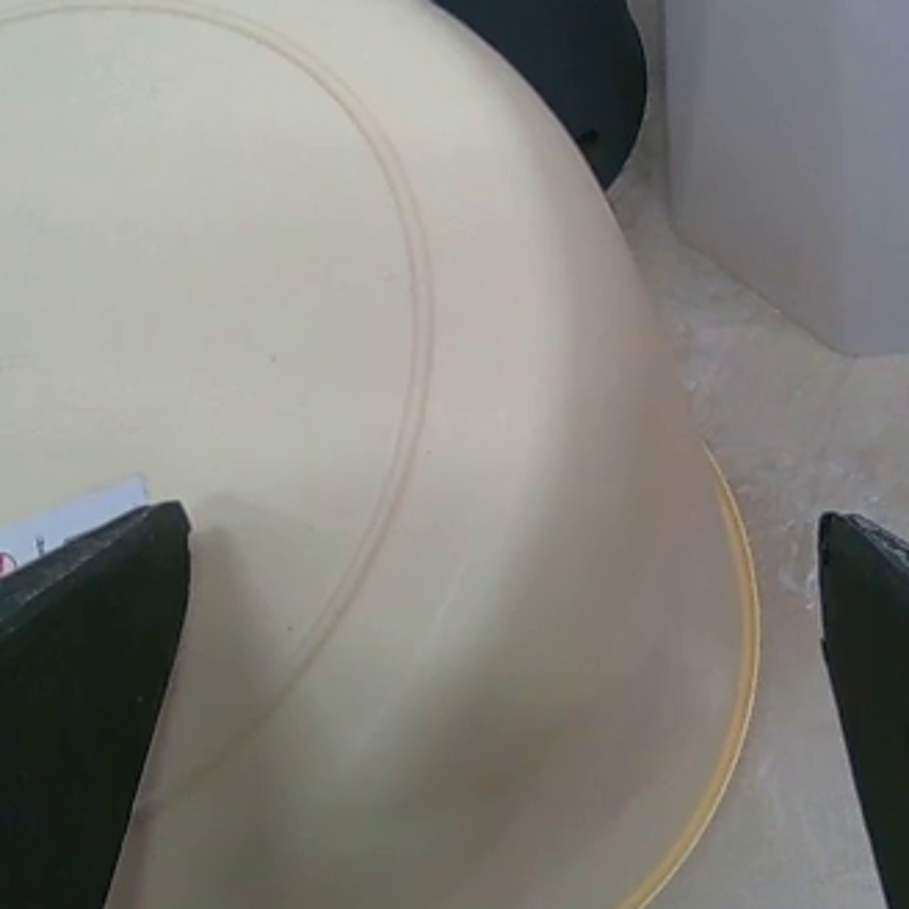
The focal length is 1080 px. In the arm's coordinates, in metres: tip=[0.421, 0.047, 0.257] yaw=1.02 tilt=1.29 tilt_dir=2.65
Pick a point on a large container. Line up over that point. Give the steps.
Large container: pixel (189, 211)
Where the gripper would land: (499, 537)
Offset right in the image ≈ -0.044 m
Offset up in the image ≈ 0.046 m
Image right, in the arm's axes = (cos(yaw), sin(yaw)) = (cos(1.02), sin(1.02)) = (0.523, 0.852)
Image up, in the arm's axes = (-sin(yaw), cos(yaw)) = (-0.852, 0.523)
Move = offset right × image right + offset up × image up = -0.044 × (0.523, 0.852) + 0.046 × (-0.852, 0.523) = (-0.062, -0.013) m
Goal = tip + move = (0.421, 0.047) + (-0.062, -0.013) = (0.359, 0.034) m
Length of the move = √((-0.062)² + (-0.013)²) = 0.063 m
Already lined up (within 0.02 m)? 0.063 ≥ 0.02, so no
